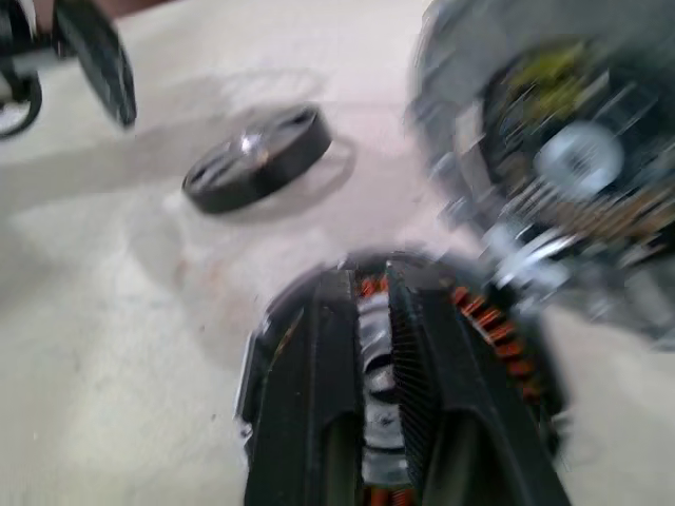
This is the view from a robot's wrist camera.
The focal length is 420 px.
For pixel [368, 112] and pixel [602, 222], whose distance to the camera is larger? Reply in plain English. Depth comparison of pixel [368, 112] and pixel [602, 222]: the farther is pixel [368, 112].
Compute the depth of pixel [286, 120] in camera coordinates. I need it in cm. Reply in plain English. The depth at pixel [286, 120] is 23.4 cm.
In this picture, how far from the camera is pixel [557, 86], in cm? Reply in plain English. From the viewpoint of this photo, pixel [557, 86] is 8.1 cm away.
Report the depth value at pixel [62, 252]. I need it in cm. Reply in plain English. Pixel [62, 252] is at a depth of 24.3 cm.
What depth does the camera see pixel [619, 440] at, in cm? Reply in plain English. The camera sees pixel [619, 440] at a depth of 11.6 cm.
